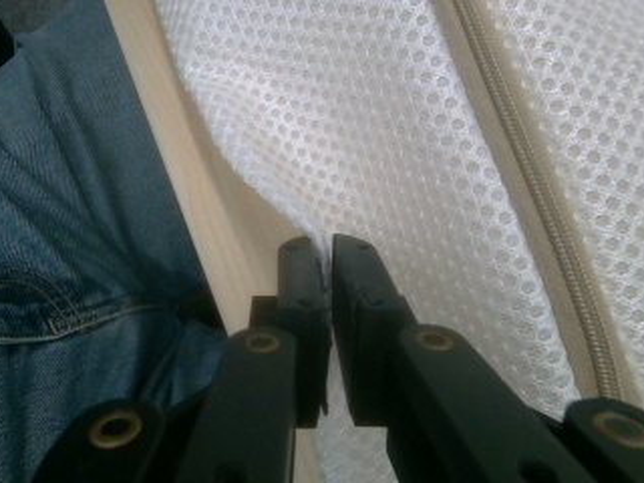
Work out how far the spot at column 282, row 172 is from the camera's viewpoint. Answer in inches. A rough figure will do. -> 5in
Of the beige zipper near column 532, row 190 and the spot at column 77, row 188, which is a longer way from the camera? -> The spot at column 77, row 188
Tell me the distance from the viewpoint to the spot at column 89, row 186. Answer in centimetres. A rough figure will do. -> 22cm
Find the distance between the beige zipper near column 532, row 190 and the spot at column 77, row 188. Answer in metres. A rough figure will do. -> 0.21m
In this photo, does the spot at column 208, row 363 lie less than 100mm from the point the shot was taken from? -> No
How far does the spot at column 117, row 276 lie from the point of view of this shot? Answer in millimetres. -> 214mm
